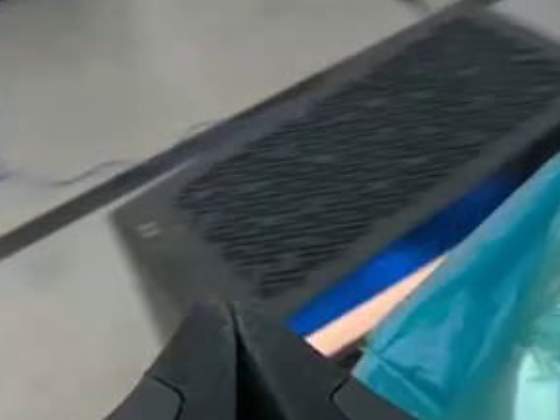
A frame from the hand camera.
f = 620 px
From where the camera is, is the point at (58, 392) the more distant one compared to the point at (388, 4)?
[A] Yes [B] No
[B] No
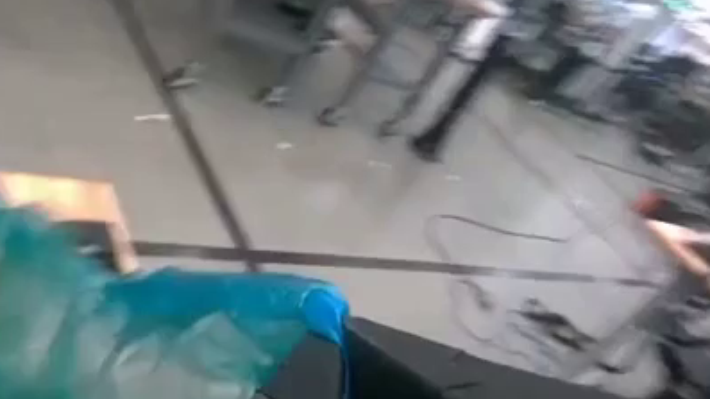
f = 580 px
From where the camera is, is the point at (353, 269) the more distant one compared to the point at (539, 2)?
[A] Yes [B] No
[B] No
